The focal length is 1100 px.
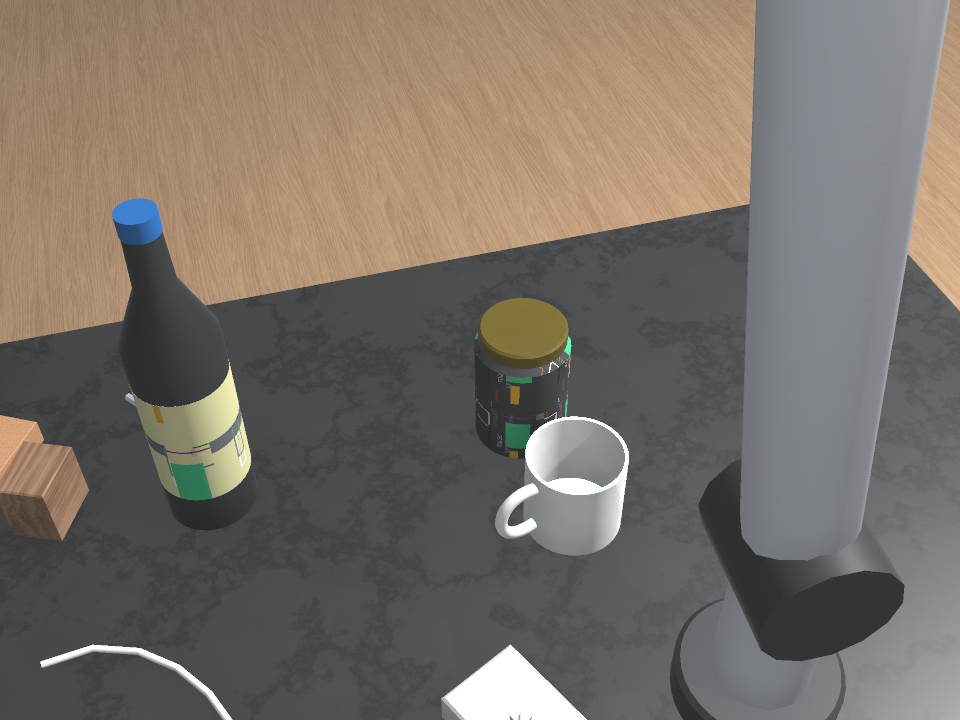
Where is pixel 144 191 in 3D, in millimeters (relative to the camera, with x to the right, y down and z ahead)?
(-795, -399, 2608)

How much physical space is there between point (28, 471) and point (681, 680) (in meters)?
0.539

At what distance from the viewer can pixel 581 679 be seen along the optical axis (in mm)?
820

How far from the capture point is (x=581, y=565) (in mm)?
893

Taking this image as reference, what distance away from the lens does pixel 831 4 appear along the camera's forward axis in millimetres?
393

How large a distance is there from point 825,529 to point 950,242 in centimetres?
204.7

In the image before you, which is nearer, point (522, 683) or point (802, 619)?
point (802, 619)

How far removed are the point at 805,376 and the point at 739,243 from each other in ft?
2.256

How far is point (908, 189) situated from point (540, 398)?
0.488m

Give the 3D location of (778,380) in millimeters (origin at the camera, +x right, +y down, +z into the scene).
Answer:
(147, 10, 543)

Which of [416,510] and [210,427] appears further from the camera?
[416,510]

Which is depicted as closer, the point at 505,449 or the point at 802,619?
the point at 802,619

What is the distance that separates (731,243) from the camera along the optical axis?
119.4cm

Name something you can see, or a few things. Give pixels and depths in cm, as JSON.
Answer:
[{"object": "mug", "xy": [574, 468], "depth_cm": 94.5}, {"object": "bottle", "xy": [181, 381], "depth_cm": 80.2}]

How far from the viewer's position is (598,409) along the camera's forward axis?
1018 millimetres

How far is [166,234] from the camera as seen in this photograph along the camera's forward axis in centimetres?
248.7

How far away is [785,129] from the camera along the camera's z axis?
44.1 centimetres

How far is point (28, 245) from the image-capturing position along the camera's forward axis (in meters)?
2.462
